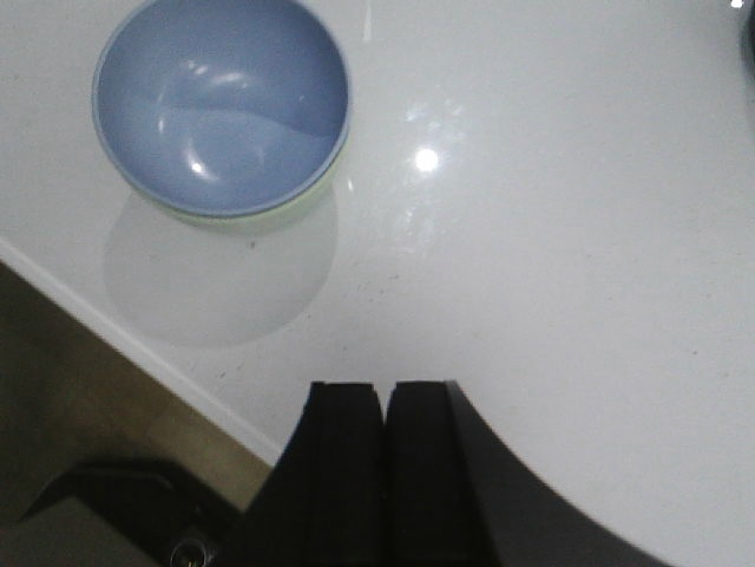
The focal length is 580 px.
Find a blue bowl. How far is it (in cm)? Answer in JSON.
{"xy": [221, 95], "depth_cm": 36.9}
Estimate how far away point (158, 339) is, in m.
0.338
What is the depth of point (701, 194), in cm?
38.7
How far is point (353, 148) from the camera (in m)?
0.391
